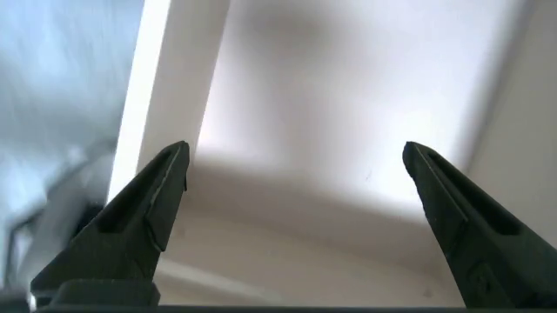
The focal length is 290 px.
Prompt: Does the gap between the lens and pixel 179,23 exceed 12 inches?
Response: no

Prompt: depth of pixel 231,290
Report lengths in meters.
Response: about 0.224 meters

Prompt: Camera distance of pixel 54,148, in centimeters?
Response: about 74.8 centimeters

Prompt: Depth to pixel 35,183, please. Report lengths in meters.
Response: about 0.777 meters

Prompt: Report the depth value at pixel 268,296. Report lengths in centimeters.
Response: about 22.5 centimeters

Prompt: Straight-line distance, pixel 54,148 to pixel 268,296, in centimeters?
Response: about 79.3 centimeters

